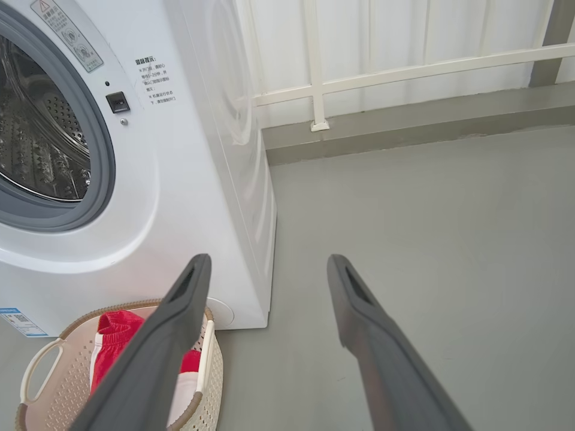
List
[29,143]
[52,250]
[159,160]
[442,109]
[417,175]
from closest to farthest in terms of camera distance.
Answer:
1. [159,160]
2. [52,250]
3. [29,143]
4. [417,175]
5. [442,109]

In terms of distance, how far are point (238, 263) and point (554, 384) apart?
1.600 feet

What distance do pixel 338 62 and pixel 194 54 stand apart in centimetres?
92.0

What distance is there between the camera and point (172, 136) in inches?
13.31

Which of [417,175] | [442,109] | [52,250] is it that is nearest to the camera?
[52,250]

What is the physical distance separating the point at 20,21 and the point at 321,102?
3.093 ft

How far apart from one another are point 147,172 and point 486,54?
1.26m

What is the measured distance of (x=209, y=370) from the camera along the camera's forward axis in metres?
0.41

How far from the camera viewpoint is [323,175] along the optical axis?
3.396 ft

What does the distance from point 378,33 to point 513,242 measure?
825 millimetres

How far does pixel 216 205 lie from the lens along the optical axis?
1.299 ft

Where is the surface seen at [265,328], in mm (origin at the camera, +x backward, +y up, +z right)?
(-586, -227, -47)

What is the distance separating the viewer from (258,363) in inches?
20.85

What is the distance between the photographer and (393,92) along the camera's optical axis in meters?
1.21

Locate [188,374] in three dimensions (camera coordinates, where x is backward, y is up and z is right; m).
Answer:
(-0.457, -0.258, -0.160)

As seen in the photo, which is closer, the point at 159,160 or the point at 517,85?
the point at 159,160

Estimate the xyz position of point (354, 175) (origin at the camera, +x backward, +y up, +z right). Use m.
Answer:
(-0.998, 0.132, 0.219)

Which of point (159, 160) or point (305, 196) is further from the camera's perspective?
point (305, 196)

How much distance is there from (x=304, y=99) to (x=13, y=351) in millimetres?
1209

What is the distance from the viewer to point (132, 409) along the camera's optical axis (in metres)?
0.05

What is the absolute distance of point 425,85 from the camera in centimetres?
119.4

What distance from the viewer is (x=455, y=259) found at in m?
0.65
